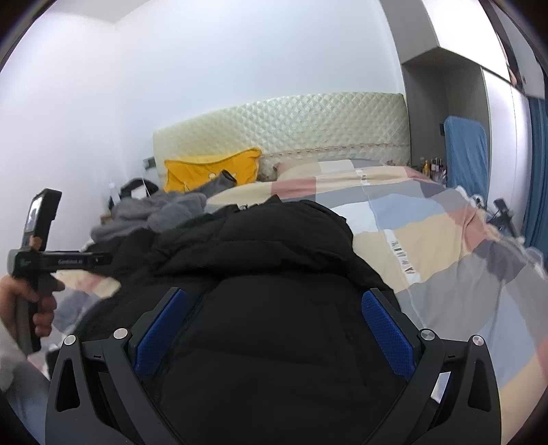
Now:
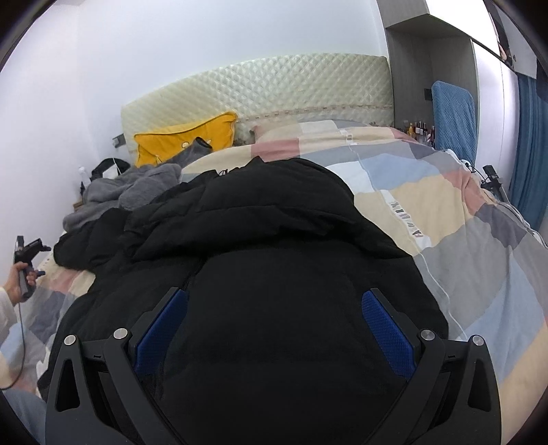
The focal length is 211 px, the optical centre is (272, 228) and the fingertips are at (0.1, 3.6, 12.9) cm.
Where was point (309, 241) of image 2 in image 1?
[308, 274]
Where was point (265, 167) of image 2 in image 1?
[279, 207]
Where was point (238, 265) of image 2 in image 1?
[245, 287]
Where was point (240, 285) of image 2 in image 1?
[244, 303]
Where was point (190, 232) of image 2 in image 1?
[209, 257]
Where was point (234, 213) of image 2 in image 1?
[246, 245]
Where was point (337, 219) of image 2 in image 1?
[334, 256]
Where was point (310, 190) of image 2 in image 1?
[311, 230]
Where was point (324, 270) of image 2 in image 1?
[315, 298]
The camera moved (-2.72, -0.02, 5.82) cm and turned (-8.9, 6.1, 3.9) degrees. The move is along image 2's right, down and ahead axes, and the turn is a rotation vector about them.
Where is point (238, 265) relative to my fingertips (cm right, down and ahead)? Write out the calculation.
Same point in image 1: (245, 287)
Lens distortion: small
With the camera's turn undone = (245, 287) rotated by (8.9, -6.1, -3.9) degrees = (226, 256)
Parallax in x = 226 - 238 = -12 px
Pixels from centre = 226 - 272 = -46 px
Depth = (focal length * move right - pixels from centre * move ahead) / parallax = (211 * (-2.72) - (-46) * 5.82) / (-12) = (-573.92 - (-267.72)) / (-12) = -306.2 / (-12) = 25.5 cm
Right of the camera ≈ -4.2 cm
Down from the camera ≈ 4.6 cm
Offset = (right, down, depth) - fingertips = (-4.2, 4.6, 25.5) - (0.1, 3.6, 12.9) = (-4.3, 1.0, 12.6) cm
Between the fingers? no
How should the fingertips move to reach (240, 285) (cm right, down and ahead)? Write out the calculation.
Same point in image 1: (244, 303)
Lens distortion: too large to triangulate
Depth ≈ 21.3 cm
Right of the camera ≈ -3.3 cm
Down from the camera ≈ 6.0 cm
Offset = (right, down, depth) - fingertips = (-3.3, 6.0, 21.3) - (0.1, 3.6, 12.9) = (-3.4, 2.4, 8.4) cm
Between the fingers? no
